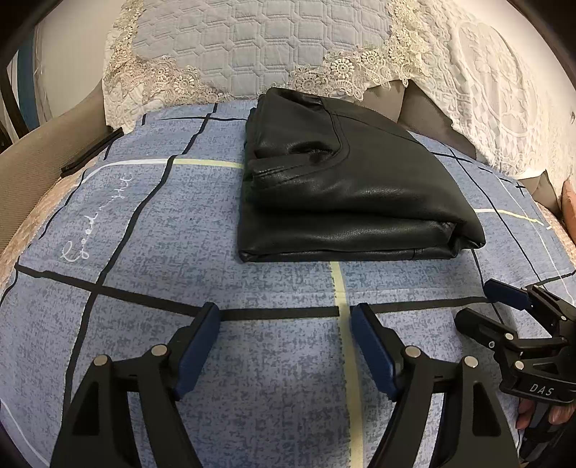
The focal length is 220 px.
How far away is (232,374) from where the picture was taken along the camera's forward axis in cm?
9.5

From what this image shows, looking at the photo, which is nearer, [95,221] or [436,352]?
[436,352]

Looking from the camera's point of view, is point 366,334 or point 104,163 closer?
point 366,334

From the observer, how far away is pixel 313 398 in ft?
0.29

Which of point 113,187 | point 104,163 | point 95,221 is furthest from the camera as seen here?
point 104,163

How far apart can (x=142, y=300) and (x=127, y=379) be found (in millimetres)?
69

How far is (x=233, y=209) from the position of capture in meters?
0.18

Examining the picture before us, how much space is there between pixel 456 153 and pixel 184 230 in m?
0.55

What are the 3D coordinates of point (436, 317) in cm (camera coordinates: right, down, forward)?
(10.7, 5.0, 12.4)

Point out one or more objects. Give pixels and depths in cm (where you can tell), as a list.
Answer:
- quilted pale pillow (252, 40)
- black leather garment (346, 180): 12.7 cm
- blue bedsheet (180, 216): 16.5 cm

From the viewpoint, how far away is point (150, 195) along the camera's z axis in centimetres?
17.9

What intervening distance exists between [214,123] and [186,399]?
35.6 centimetres

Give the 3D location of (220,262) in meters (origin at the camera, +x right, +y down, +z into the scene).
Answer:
(-0.041, 0.010, 0.140)

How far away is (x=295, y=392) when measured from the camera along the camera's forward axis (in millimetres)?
91

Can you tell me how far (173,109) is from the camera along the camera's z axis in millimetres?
344

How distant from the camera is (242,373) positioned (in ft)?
0.31

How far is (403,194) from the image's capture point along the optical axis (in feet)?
0.42

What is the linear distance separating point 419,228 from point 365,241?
1.73 inches
